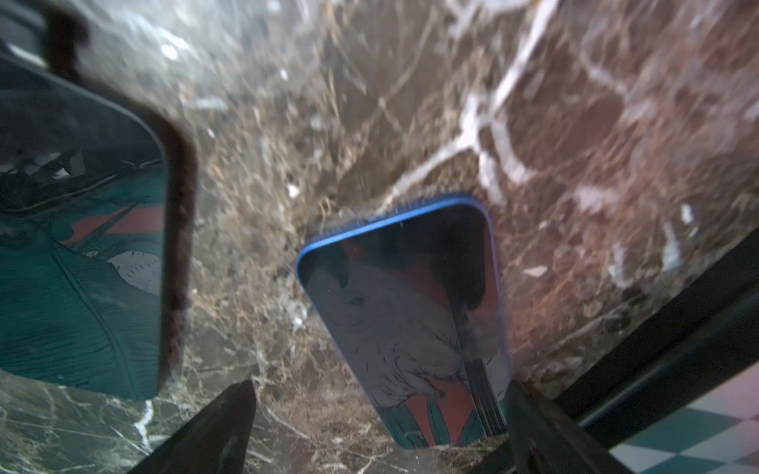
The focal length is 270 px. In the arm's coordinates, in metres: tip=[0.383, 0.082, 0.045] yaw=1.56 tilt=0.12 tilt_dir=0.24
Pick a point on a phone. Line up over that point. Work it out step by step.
Phone: pixel (399, 277)
Going straight down, the gripper lands at: (376, 330)
Gap right in the picture ≈ 0.010 m
Gap up in the picture ≈ 0.028 m
Picture right, in the arm's axes = (cos(yaw), sin(yaw)) = (cos(1.56), sin(1.56)) = (0.011, 1.000)
Picture up, in the arm's axes = (-sin(yaw), cos(yaw)) = (-1.000, 0.011)
Move = gap right * picture right + gap up * picture up = 0.010 * (0.011, 1.000) + 0.028 * (-1.000, 0.011) = (-0.028, 0.010) m
Goal = tip + move = (0.383, 0.082) + (-0.028, 0.010) = (0.355, 0.092) m
Distance to move = sqrt((-0.028)^2 + 0.010^2) = 0.030 m
Lined up already (within 0.02 m)? 0.030 >= 0.02, so no
